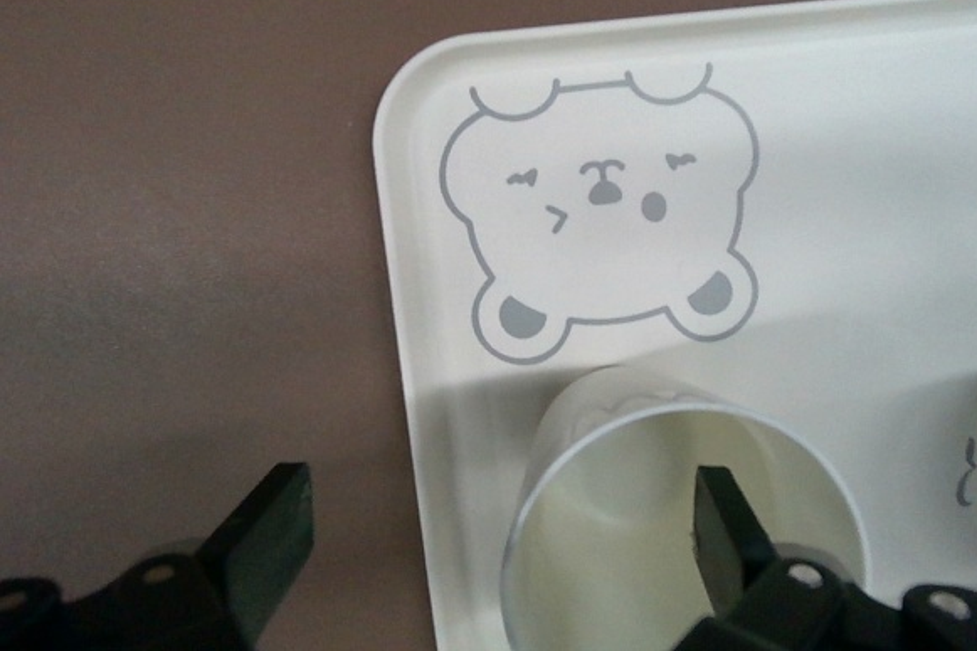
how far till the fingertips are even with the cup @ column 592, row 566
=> Approximately 0.042 meters.
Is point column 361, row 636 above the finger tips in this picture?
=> No.
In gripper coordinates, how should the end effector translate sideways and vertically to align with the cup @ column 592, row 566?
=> It's 0.026 meters to the right and 0.042 meters down in the gripper's frame.
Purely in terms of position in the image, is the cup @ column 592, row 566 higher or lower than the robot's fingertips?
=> In the image, the cup @ column 592, row 566 appears lower than the robot's fingertips.
